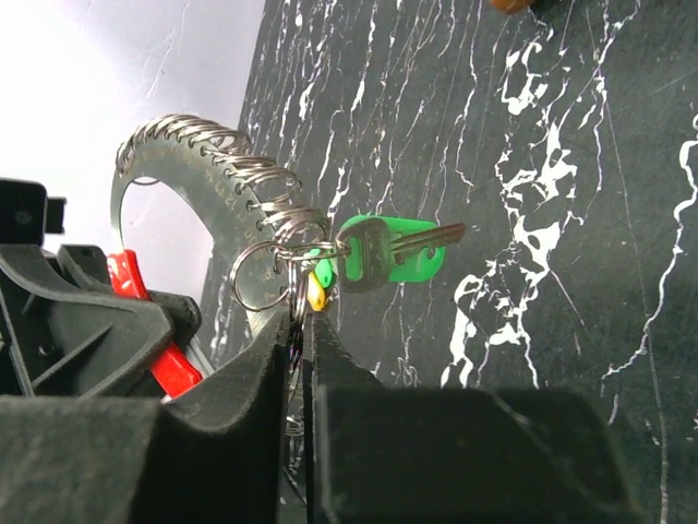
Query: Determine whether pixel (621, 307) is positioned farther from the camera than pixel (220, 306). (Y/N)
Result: N
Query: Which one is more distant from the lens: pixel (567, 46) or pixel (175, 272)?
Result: Pixel (175, 272)
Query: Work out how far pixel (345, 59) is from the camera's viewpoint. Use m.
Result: 0.462 m
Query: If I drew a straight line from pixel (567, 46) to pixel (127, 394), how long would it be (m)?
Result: 0.267 m
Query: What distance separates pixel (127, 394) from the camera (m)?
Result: 0.191 m
